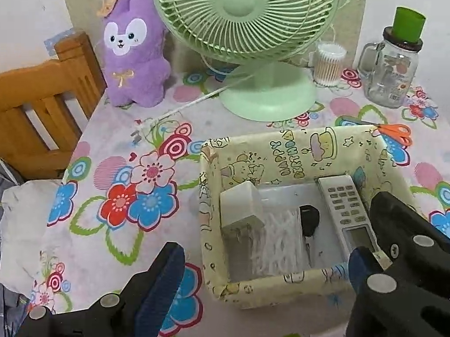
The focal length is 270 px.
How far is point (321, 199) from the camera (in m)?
0.328
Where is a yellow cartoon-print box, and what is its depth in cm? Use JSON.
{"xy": [279, 286], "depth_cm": 18.5}
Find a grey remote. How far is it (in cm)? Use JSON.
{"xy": [348, 211], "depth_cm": 30.1}
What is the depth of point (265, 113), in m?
0.430
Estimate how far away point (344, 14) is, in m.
0.451
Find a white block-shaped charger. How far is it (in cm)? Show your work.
Pixel: (240, 204)
Endpoints: (238, 184), (243, 227)
Apparent size = √((243 - 238)² + (227 - 184)²) = 43 px
Actual size ≈ 4.6 cm
Depth = focal length · actual size / apparent size = 270 · 4.6 / 43 = 28.9 cm
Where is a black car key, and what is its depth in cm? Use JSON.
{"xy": [309, 224], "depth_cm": 31.1}
